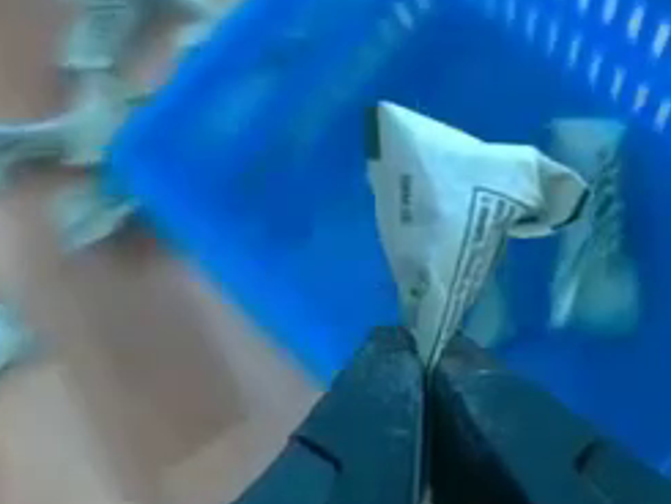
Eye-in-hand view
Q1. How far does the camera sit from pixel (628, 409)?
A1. It's 0.211m away.

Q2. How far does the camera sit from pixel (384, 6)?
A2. It's 0.233m away.

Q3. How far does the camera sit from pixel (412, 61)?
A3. It's 0.245m away.

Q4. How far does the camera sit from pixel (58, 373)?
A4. It's 0.249m away.

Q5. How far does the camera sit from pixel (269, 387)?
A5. It's 0.235m away.

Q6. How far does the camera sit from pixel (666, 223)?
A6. It's 0.220m away.

